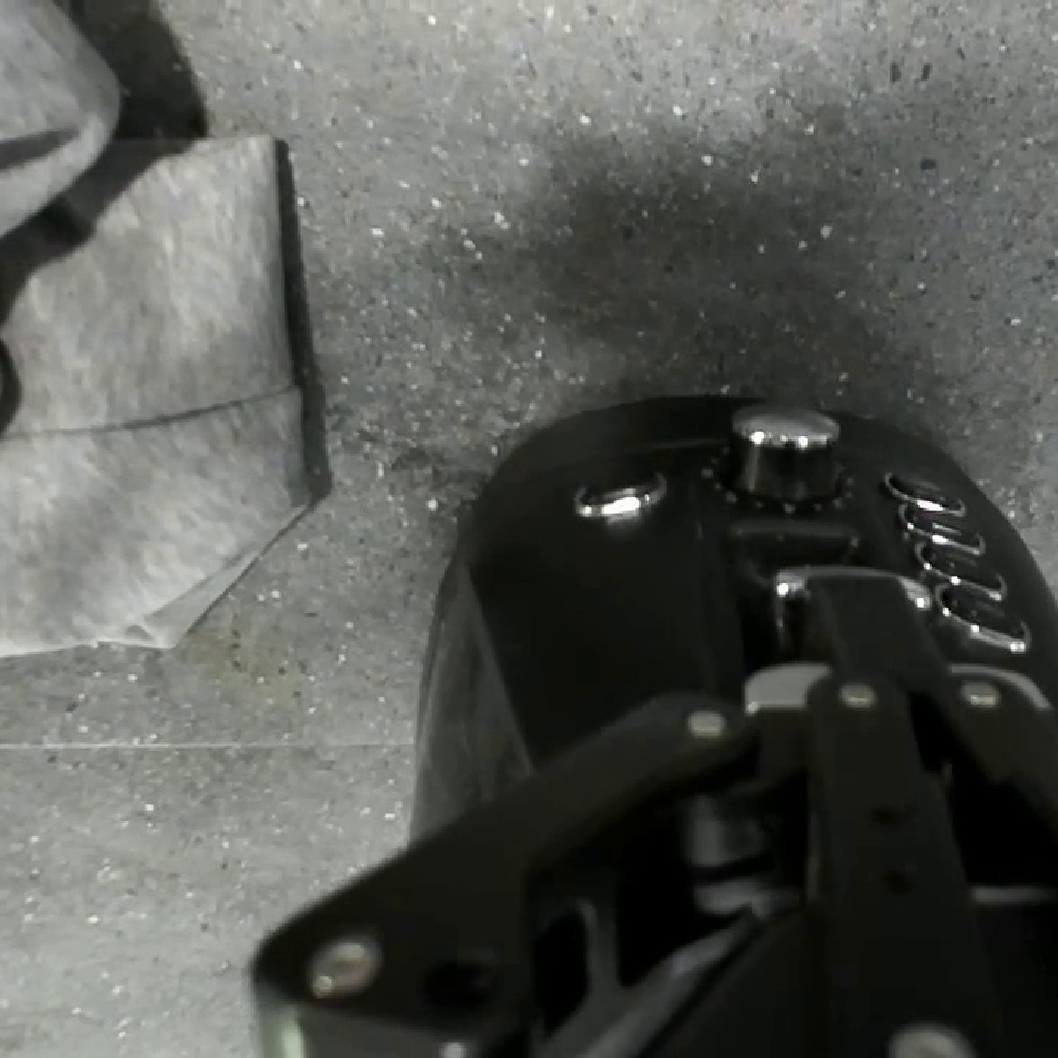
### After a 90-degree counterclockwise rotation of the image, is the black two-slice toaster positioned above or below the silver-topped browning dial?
Below.

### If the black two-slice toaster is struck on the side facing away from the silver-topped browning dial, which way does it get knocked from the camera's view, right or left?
Right.

